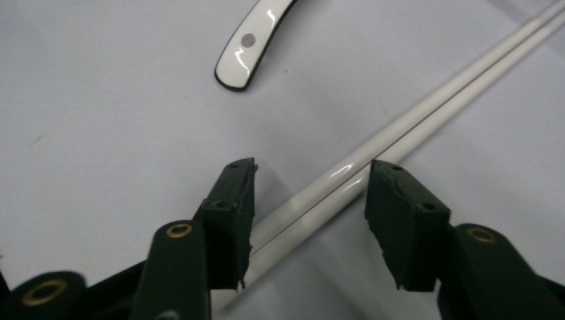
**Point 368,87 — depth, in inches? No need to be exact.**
5 inches

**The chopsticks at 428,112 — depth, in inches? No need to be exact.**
5 inches

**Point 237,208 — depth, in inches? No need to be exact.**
3 inches

